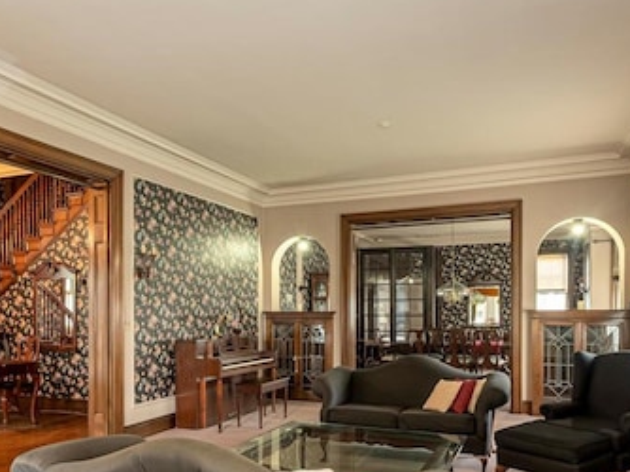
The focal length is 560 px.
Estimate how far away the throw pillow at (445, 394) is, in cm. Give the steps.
Edges: (423, 409), (462, 381)
Physical size ≈ 39.2 cm
Size in pixels = √((462 − 423)² + (409 − 381)²) = 48 px
Depth = focal length × physical size / size in pixels = 560 × 39.2 / 48 = 457.3 cm
